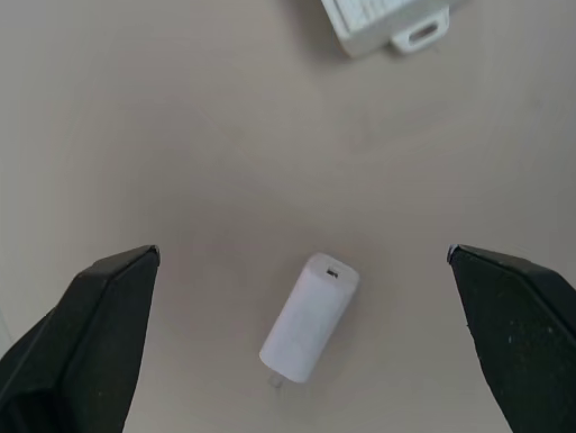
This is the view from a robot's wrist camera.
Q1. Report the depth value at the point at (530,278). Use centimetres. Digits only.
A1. 7.7

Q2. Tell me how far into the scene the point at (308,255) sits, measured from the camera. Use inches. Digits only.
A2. 7.8

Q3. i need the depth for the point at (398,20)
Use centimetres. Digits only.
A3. 16.5

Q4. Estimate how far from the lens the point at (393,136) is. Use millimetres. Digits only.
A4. 186

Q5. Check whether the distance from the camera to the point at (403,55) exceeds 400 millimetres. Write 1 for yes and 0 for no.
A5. 0

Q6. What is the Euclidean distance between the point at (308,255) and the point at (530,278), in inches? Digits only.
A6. 5.0

